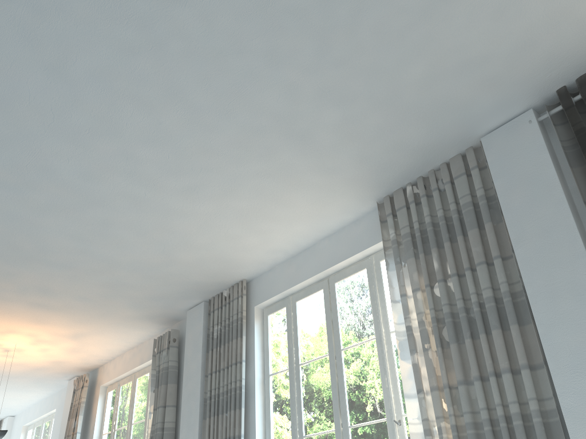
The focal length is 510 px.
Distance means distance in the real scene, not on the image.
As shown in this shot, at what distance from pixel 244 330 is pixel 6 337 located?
11.8ft

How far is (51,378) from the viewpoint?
8434mm

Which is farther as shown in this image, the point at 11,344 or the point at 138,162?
the point at 11,344

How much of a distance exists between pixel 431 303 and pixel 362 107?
1.39 meters

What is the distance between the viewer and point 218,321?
5483 millimetres

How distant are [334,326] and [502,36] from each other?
8.56 ft

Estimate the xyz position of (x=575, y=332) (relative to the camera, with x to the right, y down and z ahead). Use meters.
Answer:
(1.48, 0.56, 2.65)

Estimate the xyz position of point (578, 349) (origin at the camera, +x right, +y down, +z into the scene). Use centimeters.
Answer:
(147, 64, 262)

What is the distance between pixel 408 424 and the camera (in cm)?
327

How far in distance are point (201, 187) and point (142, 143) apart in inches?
24.7

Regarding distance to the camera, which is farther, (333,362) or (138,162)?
(333,362)

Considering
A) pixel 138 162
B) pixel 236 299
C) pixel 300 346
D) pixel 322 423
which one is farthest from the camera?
pixel 236 299

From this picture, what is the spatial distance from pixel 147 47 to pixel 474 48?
1787mm

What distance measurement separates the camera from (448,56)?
2869 mm

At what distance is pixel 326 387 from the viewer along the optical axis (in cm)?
423

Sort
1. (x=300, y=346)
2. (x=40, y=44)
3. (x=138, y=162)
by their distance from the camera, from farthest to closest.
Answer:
(x=300, y=346) → (x=138, y=162) → (x=40, y=44)

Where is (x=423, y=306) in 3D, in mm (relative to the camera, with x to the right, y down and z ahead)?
(901, 553, 3498)

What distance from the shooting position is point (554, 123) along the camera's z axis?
10.4 feet

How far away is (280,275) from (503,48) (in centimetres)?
295

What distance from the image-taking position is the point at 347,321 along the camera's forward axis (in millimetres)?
4276

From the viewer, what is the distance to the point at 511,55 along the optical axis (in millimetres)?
2884

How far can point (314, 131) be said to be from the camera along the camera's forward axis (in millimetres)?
3371
